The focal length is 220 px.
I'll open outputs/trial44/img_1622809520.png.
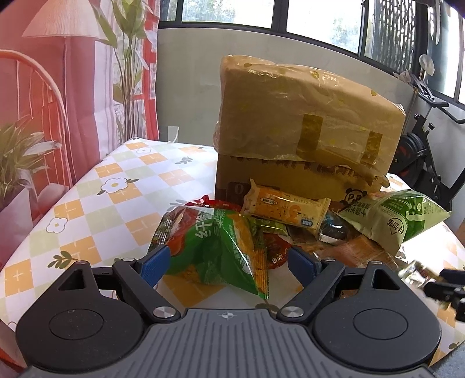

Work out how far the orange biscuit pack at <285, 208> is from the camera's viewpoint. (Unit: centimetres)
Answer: 29.8 cm
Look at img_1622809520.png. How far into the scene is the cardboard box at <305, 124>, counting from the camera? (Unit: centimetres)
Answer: 26.9 cm
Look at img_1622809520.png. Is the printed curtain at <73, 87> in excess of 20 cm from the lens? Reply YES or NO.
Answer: YES
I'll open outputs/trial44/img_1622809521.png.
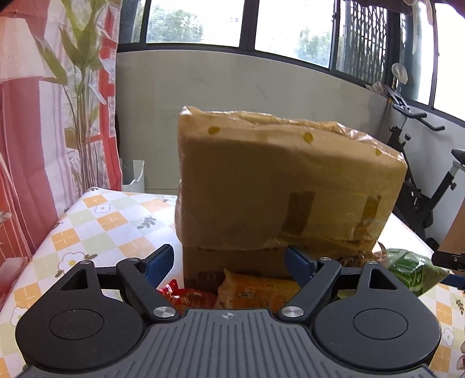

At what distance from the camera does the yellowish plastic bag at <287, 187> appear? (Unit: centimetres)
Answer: 21.0 cm
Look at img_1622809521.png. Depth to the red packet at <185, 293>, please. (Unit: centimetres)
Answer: 26.6 cm
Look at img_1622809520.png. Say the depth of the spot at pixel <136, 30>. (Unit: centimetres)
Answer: 49.1 cm
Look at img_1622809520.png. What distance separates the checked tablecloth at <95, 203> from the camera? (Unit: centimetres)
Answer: 32.9 cm
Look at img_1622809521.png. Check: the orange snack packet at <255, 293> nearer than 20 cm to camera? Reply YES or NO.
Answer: NO
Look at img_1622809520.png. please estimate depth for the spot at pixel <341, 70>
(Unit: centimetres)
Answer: 127.7 cm
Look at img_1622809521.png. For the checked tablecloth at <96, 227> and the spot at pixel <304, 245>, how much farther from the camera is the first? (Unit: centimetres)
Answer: 12.6 cm
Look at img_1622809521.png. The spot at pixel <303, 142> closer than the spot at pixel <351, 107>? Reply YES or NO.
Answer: YES
